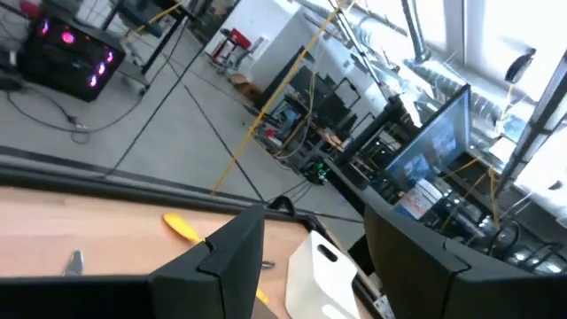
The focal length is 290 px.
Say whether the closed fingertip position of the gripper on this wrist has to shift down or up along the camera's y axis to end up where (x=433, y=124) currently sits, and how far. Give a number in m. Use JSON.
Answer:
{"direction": "up", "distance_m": 0.165}

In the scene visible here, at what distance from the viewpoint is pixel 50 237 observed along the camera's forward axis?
30.2cm

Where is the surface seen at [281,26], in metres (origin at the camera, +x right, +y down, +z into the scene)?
(-0.081, -2.480, 5.181)

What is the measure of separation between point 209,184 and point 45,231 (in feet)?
7.919

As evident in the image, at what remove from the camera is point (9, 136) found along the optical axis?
1.521m

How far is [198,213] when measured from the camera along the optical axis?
1.734ft

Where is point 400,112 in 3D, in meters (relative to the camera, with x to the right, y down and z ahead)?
(0.504, -0.223, 1.252)

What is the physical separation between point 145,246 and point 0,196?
0.525ft

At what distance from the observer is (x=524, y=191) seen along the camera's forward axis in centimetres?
362.0

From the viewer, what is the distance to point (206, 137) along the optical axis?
345.5 cm

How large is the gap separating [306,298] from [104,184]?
35.0 centimetres

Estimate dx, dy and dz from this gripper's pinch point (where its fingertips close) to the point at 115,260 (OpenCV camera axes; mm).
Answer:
(-210, 96, 225)

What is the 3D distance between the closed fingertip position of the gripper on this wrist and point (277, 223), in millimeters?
656

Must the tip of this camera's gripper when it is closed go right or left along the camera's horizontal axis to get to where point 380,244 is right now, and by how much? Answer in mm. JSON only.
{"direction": "right", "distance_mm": 20}

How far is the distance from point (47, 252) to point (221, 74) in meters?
5.388

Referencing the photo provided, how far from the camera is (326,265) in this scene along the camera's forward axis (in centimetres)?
65.5

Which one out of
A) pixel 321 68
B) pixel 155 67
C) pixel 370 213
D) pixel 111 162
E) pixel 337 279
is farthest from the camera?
pixel 321 68

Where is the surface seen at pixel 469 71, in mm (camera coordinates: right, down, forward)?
(2698, -1348, 4182)

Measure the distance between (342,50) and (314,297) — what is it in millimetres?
4940

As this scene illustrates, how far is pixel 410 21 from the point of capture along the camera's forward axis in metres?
3.982

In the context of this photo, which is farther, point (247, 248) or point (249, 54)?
point (249, 54)

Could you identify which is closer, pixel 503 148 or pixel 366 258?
pixel 366 258

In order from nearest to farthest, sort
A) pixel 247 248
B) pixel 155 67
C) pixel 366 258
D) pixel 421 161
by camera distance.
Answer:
pixel 247 248
pixel 366 258
pixel 421 161
pixel 155 67

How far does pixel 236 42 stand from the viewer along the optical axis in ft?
17.097

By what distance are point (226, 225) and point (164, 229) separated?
39.1cm

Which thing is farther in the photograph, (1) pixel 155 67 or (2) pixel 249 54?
(2) pixel 249 54

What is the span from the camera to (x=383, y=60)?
15.560ft
